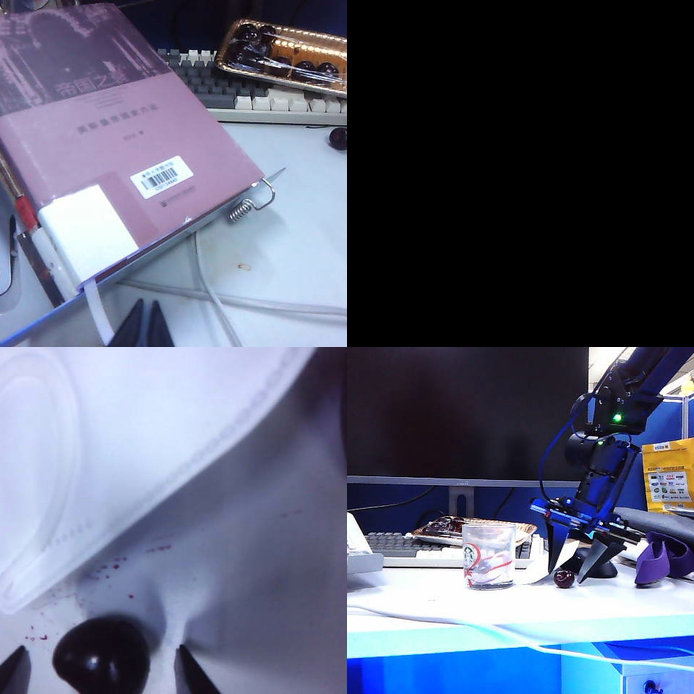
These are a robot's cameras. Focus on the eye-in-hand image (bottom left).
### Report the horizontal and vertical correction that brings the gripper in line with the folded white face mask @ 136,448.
1.0 centimeters right, then 5.7 centimeters up

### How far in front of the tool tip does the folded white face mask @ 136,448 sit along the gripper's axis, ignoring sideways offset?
about 0.7 centimeters

